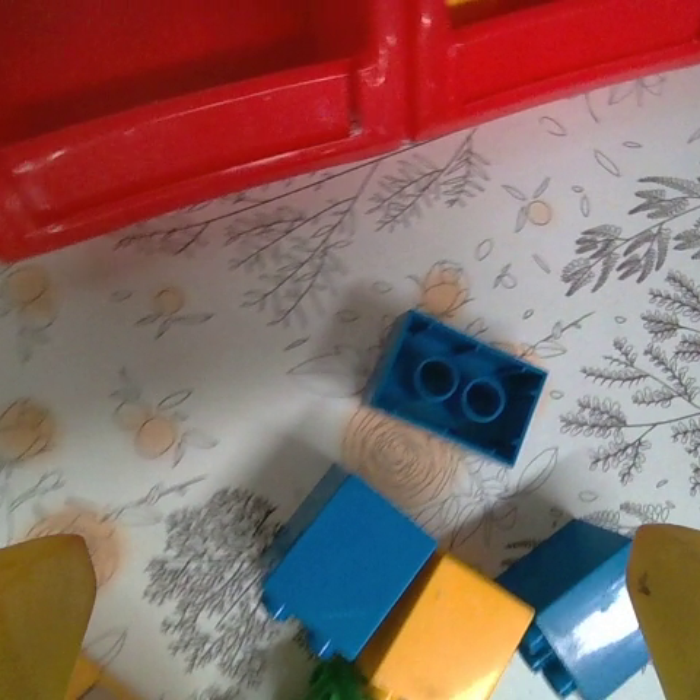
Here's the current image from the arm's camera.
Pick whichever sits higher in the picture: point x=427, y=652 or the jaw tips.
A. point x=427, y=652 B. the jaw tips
B
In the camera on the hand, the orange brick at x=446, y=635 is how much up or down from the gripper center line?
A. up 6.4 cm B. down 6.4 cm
B
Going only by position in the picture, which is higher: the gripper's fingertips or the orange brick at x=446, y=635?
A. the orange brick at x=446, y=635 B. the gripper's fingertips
B
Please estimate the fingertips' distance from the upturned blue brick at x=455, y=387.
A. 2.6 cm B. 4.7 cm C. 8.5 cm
C
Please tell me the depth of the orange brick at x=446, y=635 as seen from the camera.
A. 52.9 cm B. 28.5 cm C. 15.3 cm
C
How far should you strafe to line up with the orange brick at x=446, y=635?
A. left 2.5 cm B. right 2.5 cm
B
